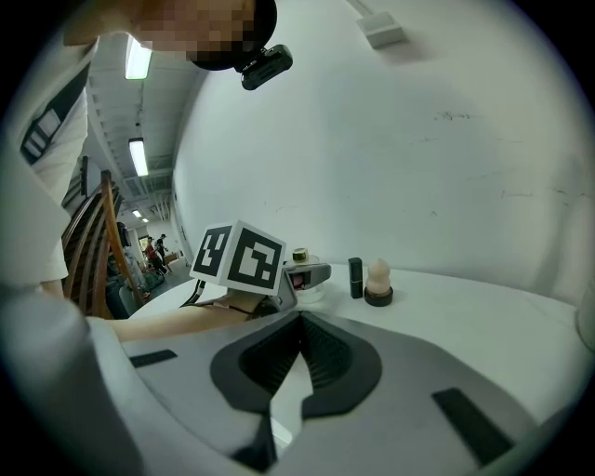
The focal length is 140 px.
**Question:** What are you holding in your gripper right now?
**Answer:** nothing

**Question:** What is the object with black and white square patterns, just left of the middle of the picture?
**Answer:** a cube with fiducial markers

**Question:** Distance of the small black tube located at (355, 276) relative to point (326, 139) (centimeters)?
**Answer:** approximately 32cm

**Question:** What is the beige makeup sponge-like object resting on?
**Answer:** a small dark round holder

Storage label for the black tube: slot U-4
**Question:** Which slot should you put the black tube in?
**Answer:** The black tube should go in slot U-4.

